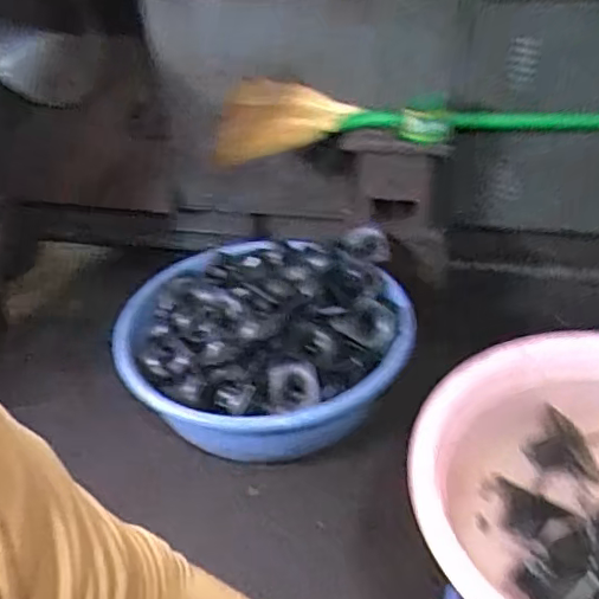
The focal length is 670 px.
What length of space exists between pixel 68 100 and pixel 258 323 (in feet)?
3.811

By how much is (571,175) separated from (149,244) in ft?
4.169

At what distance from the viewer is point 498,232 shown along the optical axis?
172.9cm

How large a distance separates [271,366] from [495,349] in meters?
0.586

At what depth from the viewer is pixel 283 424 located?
48.68 inches

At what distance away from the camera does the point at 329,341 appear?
1345 millimetres

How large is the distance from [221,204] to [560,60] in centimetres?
97.4

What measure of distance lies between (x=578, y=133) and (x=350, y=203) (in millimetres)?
569

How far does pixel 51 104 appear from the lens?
6.771 ft

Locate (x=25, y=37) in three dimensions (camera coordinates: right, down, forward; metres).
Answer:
(-0.805, -0.769, 1.965)

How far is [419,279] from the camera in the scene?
5.944 ft

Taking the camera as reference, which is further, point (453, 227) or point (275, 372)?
point (453, 227)

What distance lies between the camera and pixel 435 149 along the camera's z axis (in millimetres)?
1571

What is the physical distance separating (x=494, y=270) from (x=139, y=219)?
1.108m

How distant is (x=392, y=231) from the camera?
1.744 meters

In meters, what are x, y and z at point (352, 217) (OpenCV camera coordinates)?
(0.143, -0.223, 1.816)

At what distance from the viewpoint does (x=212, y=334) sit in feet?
4.506

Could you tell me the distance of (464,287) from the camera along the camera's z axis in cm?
180.2

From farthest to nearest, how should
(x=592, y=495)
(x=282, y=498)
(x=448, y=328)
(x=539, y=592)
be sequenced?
(x=448, y=328)
(x=282, y=498)
(x=592, y=495)
(x=539, y=592)

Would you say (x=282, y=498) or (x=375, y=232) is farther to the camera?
(x=375, y=232)

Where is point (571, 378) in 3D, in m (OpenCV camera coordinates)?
(0.328, 0.095, 0.806)

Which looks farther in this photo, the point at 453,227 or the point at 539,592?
the point at 453,227

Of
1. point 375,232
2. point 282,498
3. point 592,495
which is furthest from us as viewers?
point 375,232
